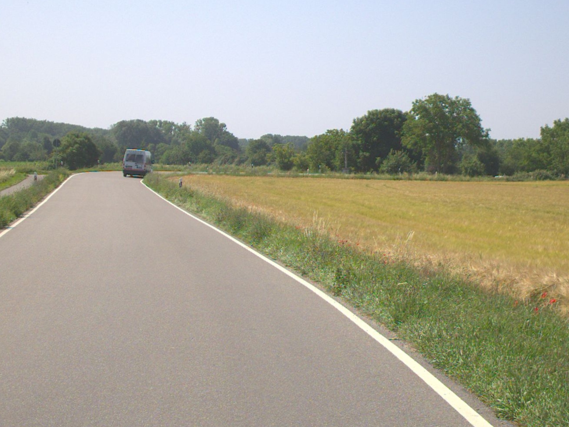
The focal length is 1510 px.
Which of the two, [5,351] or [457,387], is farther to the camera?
[5,351]

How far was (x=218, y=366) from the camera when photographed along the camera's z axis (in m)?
12.3

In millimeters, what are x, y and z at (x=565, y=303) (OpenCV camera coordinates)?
(3017, 959, 16153)

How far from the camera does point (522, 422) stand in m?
9.36

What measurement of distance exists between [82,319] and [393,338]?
11.8 feet

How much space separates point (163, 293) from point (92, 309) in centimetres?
236

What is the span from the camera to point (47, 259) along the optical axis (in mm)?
27180

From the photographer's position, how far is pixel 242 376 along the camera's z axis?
39.0 ft

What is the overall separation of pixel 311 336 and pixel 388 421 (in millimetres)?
5393

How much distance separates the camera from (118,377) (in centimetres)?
1182

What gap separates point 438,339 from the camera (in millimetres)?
13291

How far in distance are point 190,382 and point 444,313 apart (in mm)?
4244

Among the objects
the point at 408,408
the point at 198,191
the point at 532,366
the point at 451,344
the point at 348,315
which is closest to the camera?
the point at 408,408

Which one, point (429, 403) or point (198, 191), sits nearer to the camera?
point (429, 403)

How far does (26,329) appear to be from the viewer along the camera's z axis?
15.6 meters

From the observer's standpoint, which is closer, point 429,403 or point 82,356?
point 429,403

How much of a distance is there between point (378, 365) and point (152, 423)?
3.58 meters

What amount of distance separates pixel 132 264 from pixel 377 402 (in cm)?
1571

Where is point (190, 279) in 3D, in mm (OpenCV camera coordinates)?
(-1436, 998, 22891)

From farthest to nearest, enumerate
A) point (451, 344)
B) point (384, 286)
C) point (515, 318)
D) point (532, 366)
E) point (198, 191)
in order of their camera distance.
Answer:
point (198, 191), point (384, 286), point (515, 318), point (451, 344), point (532, 366)

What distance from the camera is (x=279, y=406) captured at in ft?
33.8

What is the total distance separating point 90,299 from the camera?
19206 millimetres

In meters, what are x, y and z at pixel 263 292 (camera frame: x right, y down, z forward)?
(-0.28, 1.07, 20.55)
